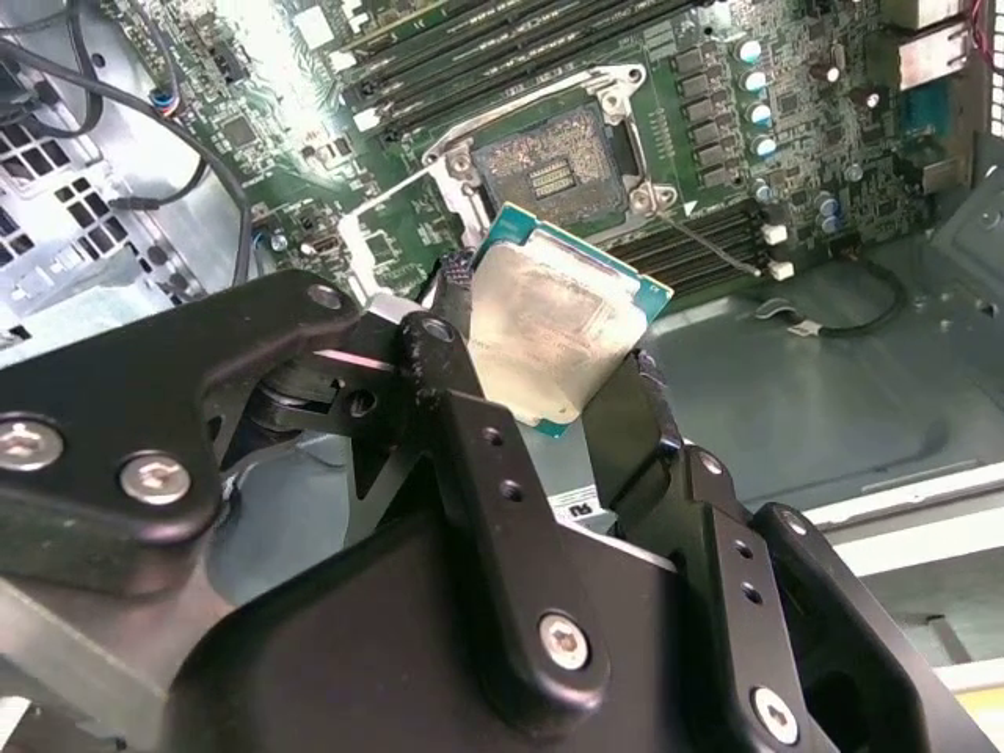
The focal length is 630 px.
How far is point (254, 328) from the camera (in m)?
0.09
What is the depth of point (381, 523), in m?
0.09
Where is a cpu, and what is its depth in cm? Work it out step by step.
Pixel: (557, 334)
Endpoints: (470, 286), (615, 365)
Apparent size = sqrt((615 - 470)**2 + (365 - 286)**2) = 165 px
Actual size ~ 4.0 cm
Distance = focal length * actual size / apparent size = 630 * 4.0 / 165 = 15.3 cm
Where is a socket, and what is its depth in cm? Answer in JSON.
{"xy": [549, 163], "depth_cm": 27.8}
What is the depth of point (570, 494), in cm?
25.8
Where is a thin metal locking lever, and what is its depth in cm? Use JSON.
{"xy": [725, 256], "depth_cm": 30.1}
